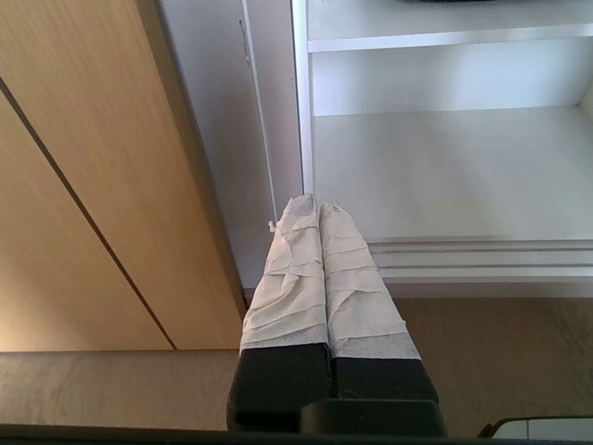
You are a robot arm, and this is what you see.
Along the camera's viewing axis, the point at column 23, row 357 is 81.9 centimetres out.
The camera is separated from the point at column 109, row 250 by 56.3 centimetres.
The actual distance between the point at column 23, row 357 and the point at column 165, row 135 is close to 71.0 centimetres.
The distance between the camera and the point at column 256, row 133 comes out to 56.1 centimetres.
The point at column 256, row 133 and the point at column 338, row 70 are 63.9 centimetres apart.
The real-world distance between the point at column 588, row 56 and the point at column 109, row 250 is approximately 124.9 centimetres.
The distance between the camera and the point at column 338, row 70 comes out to 110.5 centimetres.
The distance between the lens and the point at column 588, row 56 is 109.3 centimetres.
